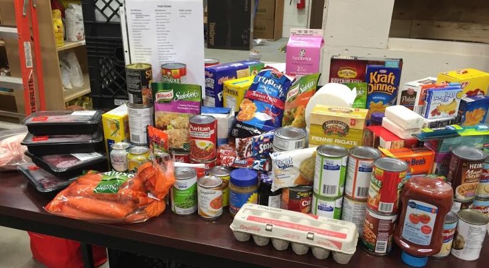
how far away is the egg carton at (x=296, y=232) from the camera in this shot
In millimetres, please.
1285 millimetres

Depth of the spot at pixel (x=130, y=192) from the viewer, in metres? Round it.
1.42 metres

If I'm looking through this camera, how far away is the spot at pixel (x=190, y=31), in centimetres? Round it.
172 centimetres

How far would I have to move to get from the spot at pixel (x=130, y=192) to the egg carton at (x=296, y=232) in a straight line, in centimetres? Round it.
43 centimetres

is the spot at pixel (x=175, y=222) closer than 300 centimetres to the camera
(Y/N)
Y

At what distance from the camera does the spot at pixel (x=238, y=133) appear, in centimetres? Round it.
157 centimetres

